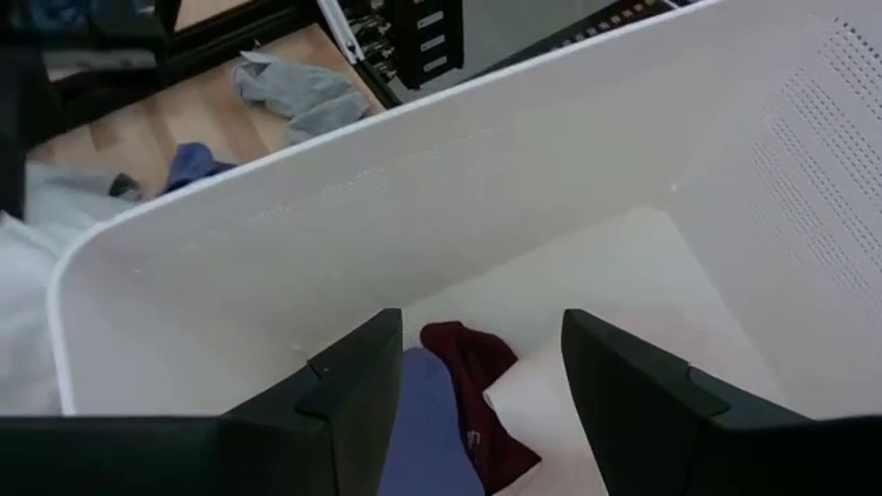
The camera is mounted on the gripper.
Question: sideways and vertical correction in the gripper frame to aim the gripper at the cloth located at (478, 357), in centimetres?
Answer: Move the gripper 1.3 cm right and 12.3 cm down.

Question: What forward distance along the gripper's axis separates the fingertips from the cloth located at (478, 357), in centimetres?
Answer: Around 17.6 cm to go.

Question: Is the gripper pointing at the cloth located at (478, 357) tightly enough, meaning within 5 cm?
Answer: No

